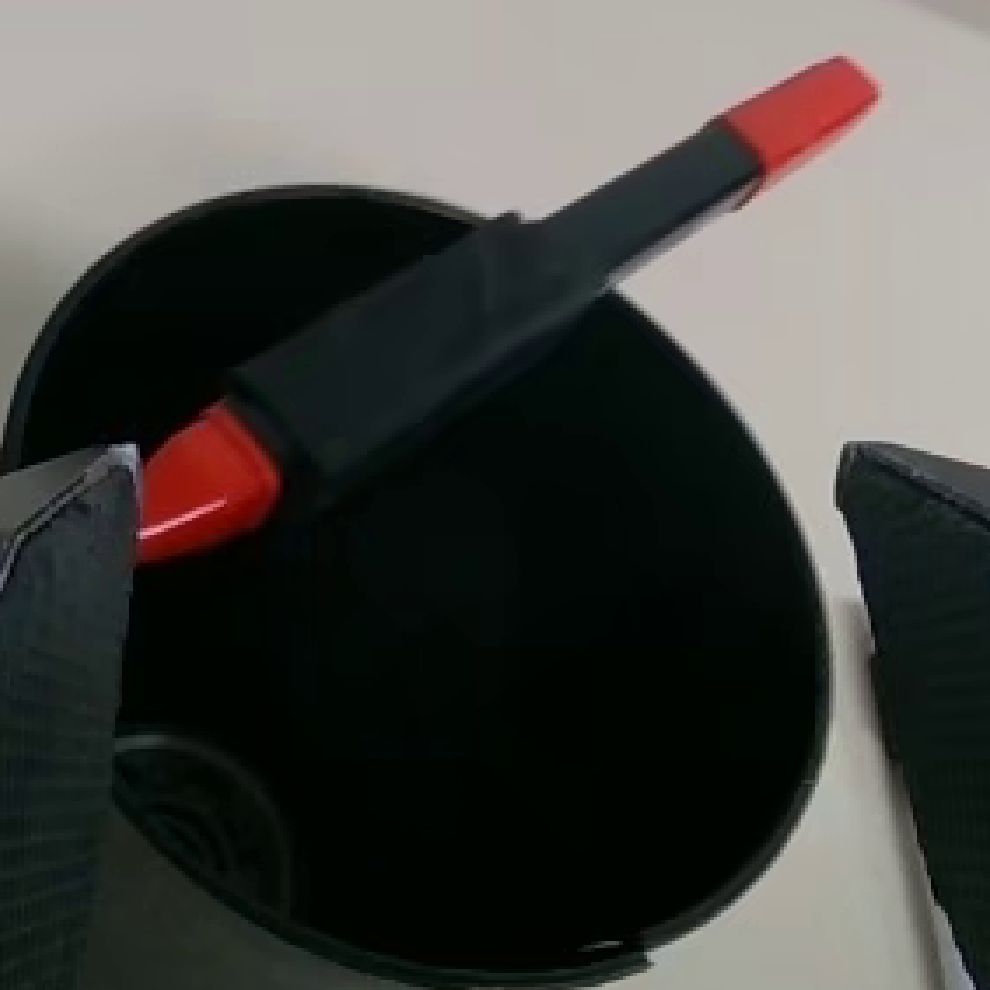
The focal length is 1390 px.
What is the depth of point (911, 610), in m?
0.093
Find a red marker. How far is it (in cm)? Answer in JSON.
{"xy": [362, 386], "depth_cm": 13.7}
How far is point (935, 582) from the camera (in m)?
0.089
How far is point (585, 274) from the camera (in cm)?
15.6
